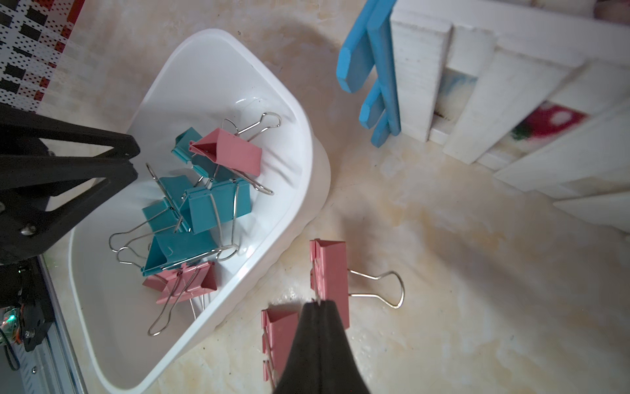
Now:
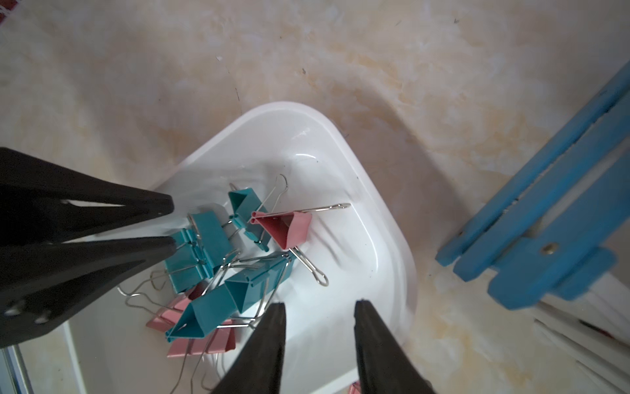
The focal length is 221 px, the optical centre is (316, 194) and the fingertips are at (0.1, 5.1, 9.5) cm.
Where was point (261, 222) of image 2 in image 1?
[201, 150]
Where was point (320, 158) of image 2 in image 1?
[260, 96]
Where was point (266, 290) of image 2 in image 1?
[218, 215]
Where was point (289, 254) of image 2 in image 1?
[237, 179]
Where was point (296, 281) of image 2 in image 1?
[258, 213]
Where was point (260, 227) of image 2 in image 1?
[204, 157]
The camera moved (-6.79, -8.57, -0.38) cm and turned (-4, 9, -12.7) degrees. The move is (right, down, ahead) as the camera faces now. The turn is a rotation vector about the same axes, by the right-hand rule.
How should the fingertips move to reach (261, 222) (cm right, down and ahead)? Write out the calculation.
In image 1: (201, 150)
Lens distortion: small
Corrected for the turn = (201, 150) rotated by (4, -9, 12.7) degrees = (166, 97)
Disparity in y = 97 - 222 = -125 px
Pixels from centre = 97 - 194 = -97 px
Depth = (focal length * move down - pixels from centre * move ahead) / disparity = (221 * (-8.57) - (-97) * (-0.38)) / (-125) = (-1893.97 - 36.86) / (-125) = -1930.83 / (-125) = 15.4 cm
Right of the camera ~ -3.8 cm
Down from the camera ~ 1.8 cm
Offset = (right, down, depth) - fingertips = (-3.8, 1.8, 15.4) - (0.1, 5.1, 9.5) = (-3.9, -3.3, 5.9) cm
Between the fingers? no
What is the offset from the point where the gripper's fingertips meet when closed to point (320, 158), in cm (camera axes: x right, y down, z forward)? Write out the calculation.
In image 1: (260, 96)
Lens distortion: small
Corrected for the turn = (260, 96) rotated by (4, -9, 12.7) degrees = (246, 57)
Disparity in y = 57 - 158 = -101 px
Pixels from centre = 57 - 194 = -137 px
Depth = (focal length * move down - pixels from centre * move ahead) / disparity = (221 * (-8.57) - (-137) * (-0.38)) / (-101) = (-1893.97 - 52.06) / (-101) = -1946.03 / (-101) = 19.3 cm
Right of the camera ~ 0.4 cm
Down from the camera ~ -2.9 cm
Offset = (right, down, depth) - fingertips = (0.4, -2.9, 19.3) - (0.1, 5.1, 9.5) = (0.3, -8.0, 9.8) cm
Between the fingers? no
